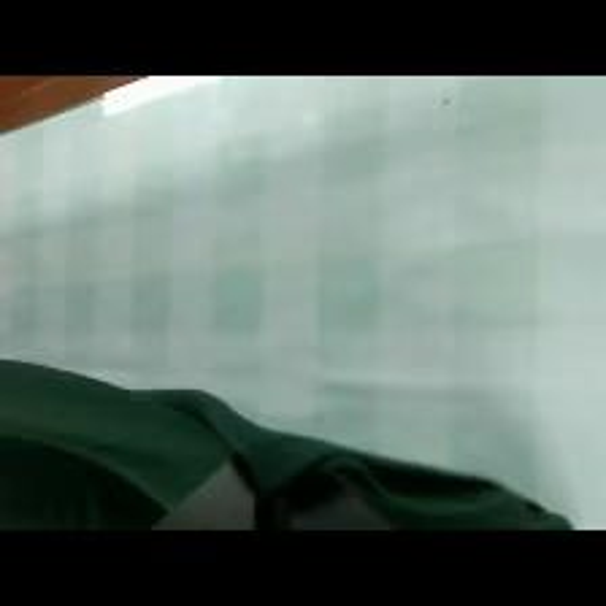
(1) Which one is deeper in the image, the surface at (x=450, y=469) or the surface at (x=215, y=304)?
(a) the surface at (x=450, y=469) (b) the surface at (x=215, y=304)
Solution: (b)
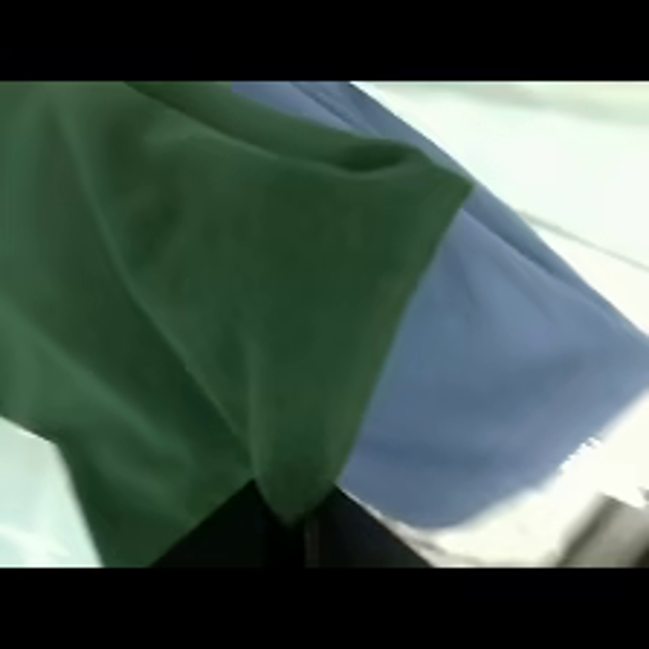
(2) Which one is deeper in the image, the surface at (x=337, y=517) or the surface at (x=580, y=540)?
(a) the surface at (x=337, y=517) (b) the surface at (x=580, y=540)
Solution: (b)
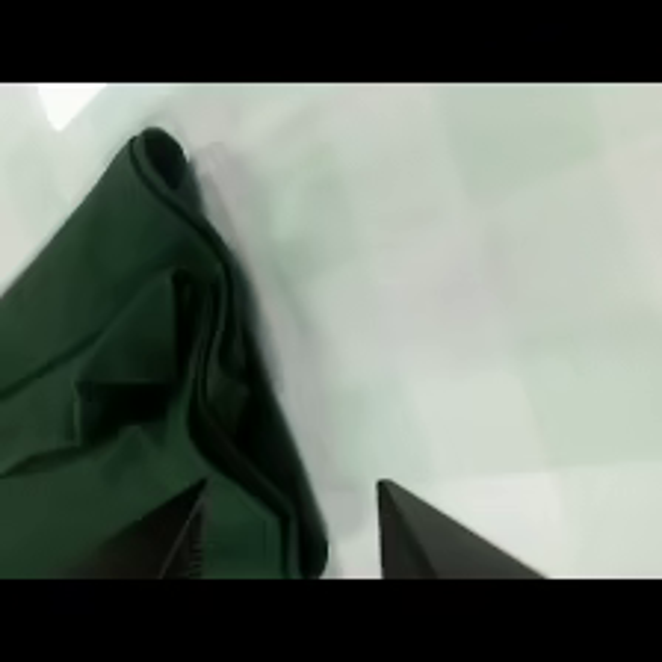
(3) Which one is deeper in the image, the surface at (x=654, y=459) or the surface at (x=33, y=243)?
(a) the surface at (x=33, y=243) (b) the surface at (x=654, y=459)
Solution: (a)
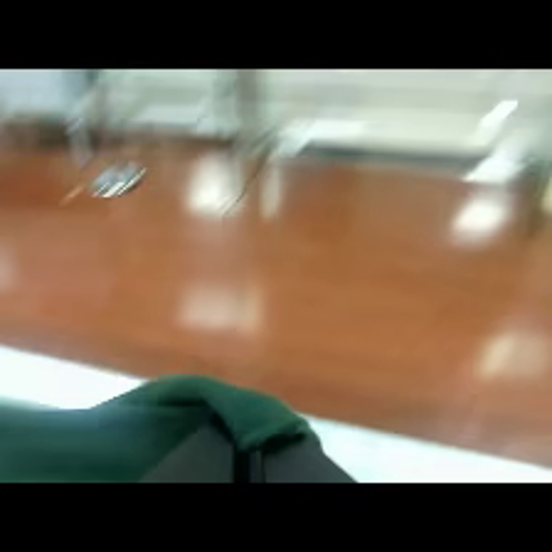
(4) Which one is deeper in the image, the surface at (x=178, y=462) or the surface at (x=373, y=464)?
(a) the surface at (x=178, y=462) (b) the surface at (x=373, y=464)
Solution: (b)
